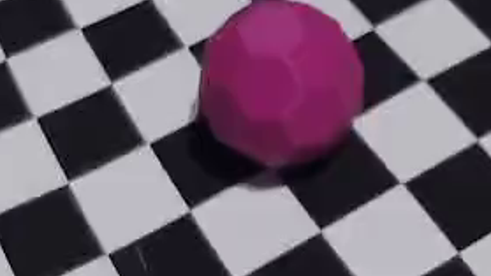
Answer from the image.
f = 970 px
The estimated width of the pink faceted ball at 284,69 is 3.2 cm.
